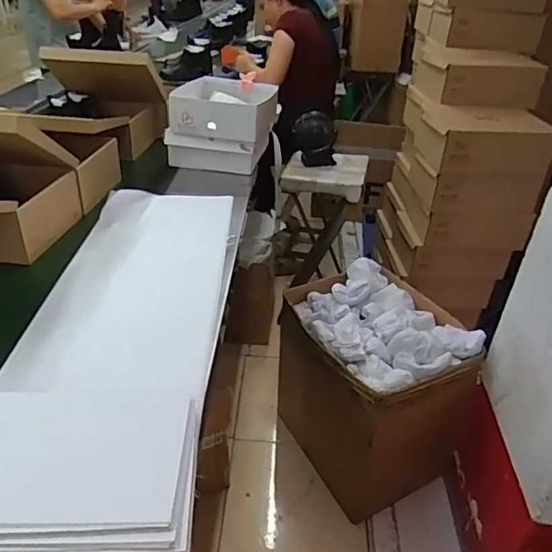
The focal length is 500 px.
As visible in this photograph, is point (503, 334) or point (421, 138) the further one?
point (421, 138)

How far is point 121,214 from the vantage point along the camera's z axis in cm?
124.5

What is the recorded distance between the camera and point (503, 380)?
1.17 m

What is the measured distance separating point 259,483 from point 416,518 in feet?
1.44

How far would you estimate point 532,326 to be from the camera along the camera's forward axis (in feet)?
3.45

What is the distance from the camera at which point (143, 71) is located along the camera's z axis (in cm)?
154.0

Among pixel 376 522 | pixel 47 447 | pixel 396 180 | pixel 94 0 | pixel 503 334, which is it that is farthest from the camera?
pixel 94 0

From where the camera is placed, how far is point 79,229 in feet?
3.97

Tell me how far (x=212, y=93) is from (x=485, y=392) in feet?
3.85

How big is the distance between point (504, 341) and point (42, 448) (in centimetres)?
98.3

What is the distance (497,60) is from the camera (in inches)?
62.33

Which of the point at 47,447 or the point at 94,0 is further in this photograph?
the point at 94,0

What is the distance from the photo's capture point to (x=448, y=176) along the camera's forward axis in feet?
4.73

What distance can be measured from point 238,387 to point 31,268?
0.84 m

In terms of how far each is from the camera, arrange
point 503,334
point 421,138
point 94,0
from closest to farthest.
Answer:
point 503,334 < point 421,138 < point 94,0

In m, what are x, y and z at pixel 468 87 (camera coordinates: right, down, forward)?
(0.573, -0.563, 1.504)

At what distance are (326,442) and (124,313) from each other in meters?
0.76

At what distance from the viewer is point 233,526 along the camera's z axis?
1.35 meters

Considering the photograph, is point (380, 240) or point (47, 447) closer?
point (47, 447)

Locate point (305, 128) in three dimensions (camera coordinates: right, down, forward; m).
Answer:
(0.103, -0.507, 1.739)

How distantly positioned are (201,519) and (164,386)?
0.72 m

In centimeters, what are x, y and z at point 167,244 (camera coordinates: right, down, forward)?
(-24.1, -7.0, 112.3)

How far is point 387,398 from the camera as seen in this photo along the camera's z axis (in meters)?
1.11
